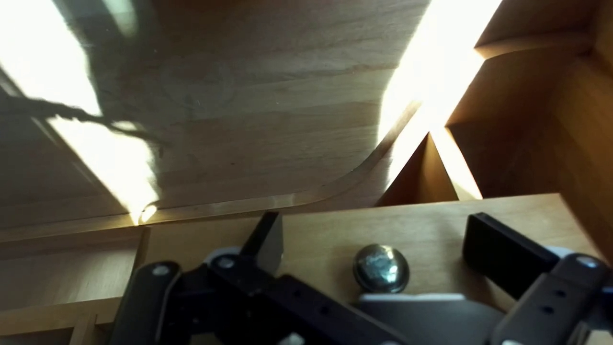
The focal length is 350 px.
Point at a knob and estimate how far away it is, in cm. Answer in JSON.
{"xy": [381, 269], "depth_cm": 13.2}
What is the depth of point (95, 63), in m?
0.260
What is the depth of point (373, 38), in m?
0.264
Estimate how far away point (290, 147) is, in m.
0.349
